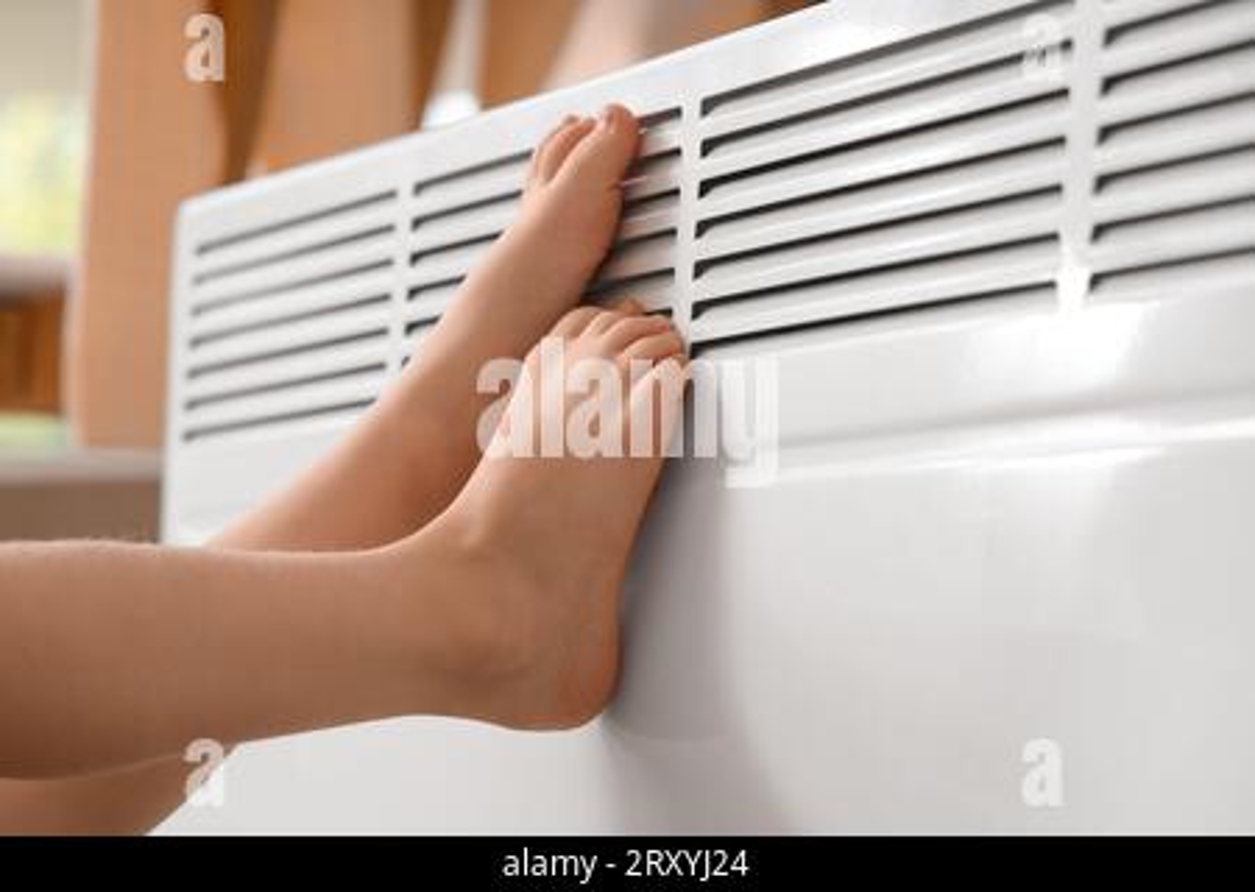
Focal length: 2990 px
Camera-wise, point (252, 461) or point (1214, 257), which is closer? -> point (1214, 257)
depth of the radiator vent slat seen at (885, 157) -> around 108.4 cm
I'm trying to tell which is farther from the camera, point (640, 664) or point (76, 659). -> point (640, 664)
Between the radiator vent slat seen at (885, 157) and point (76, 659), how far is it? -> around 34.2 cm
